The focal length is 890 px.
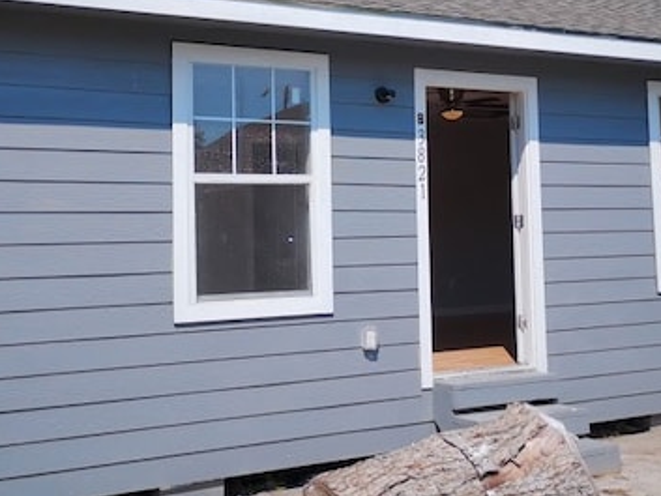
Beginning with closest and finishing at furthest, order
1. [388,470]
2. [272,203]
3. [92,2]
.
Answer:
[388,470] < [92,2] < [272,203]

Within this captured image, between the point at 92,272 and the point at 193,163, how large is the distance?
31.2 inches

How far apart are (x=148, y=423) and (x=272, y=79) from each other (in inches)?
79.2

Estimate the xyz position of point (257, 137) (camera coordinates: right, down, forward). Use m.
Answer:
(-0.42, -0.63, 5.03)

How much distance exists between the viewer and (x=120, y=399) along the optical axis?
461 centimetres

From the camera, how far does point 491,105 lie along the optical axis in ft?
31.6

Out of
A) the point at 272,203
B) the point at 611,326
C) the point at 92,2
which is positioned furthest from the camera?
the point at 611,326

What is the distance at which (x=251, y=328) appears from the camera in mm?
4959

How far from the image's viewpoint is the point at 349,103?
528 cm

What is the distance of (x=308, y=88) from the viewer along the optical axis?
5.20 metres

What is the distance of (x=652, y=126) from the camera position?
6448mm

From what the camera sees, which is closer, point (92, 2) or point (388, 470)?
point (388, 470)

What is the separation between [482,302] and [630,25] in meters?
5.01

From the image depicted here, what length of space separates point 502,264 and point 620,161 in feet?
15.3

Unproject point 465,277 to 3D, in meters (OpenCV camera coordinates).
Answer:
(1.62, 0.35, 10.78)

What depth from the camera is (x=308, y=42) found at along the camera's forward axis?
16.8 ft

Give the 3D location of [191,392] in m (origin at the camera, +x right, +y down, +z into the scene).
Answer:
(-0.73, 0.76, 4.79)

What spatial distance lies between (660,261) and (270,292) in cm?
305

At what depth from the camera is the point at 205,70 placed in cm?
487

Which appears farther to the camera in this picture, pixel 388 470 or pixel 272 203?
pixel 272 203

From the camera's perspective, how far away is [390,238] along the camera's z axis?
5441 millimetres

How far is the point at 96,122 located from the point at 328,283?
1.61 meters

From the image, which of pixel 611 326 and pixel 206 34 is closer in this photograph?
pixel 206 34
